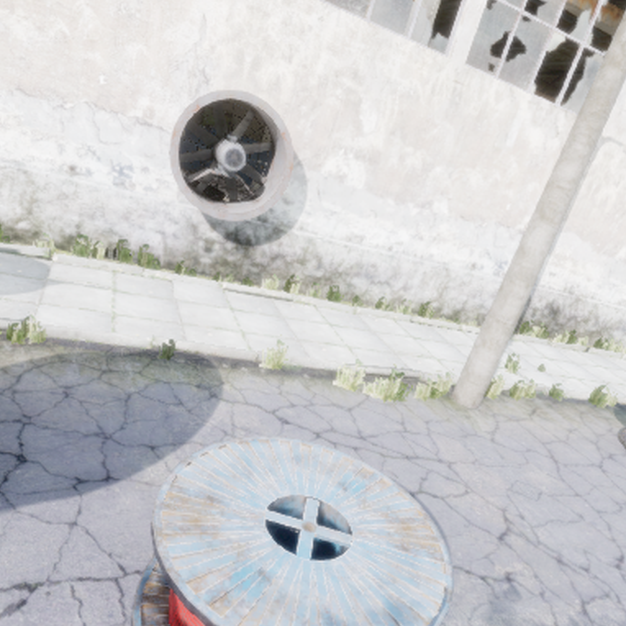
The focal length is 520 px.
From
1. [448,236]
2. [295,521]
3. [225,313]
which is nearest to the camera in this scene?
[295,521]

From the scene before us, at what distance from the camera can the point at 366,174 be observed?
1132 cm

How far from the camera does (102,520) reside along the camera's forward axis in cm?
421

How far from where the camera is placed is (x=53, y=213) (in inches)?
385

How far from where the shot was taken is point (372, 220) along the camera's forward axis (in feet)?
38.6

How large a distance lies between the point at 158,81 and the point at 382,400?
6690 mm

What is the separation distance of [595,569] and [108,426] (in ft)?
17.7

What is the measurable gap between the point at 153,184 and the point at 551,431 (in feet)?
27.5

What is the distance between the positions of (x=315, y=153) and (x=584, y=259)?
8.19 m

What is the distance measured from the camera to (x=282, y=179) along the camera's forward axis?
10163 mm

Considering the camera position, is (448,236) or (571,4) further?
(571,4)

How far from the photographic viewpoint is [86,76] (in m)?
9.18

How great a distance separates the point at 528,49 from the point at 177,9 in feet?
77.4

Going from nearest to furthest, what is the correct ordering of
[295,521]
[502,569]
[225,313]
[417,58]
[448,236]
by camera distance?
1. [295,521]
2. [502,569]
3. [225,313]
4. [417,58]
5. [448,236]

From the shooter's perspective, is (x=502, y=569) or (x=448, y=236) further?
(x=448, y=236)

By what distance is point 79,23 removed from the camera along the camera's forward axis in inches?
351

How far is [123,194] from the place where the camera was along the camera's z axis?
10026 mm

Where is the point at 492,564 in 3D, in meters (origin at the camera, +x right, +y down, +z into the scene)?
(1.79, 2.52, 4.98)

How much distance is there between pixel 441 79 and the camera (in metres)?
11.0

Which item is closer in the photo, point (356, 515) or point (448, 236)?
point (356, 515)

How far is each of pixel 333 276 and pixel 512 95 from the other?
545 cm

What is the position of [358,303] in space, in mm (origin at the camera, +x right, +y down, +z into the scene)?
(1033, -155, 11861)

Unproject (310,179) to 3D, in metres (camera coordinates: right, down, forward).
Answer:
(-0.03, -2.67, 10.99)
